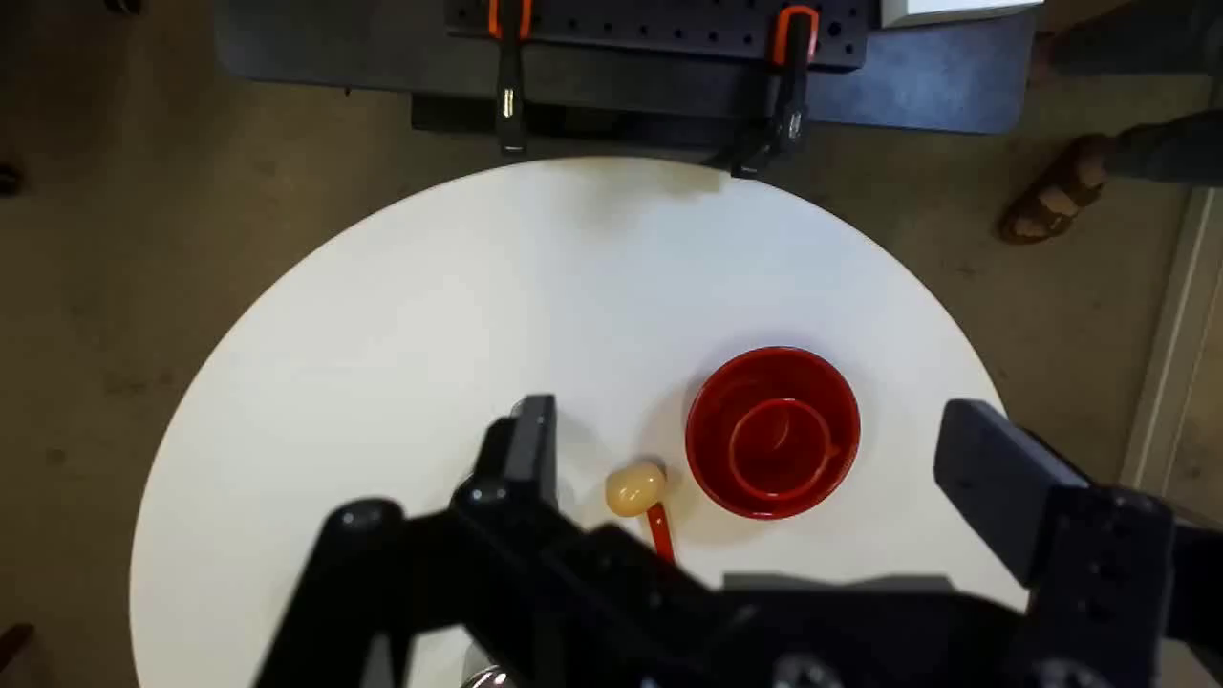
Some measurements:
The z-distance from the camera to the red bowl at <773, 373> is 63.8 centimeters.
The z-distance from the camera to the egg at <635, 489> is 64.7 centimeters.
The z-distance from the camera to the table at <334, 363> is 64.4 centimeters.
In reality, the red bowl at <773, 373> is 15.0 centimeters wide.
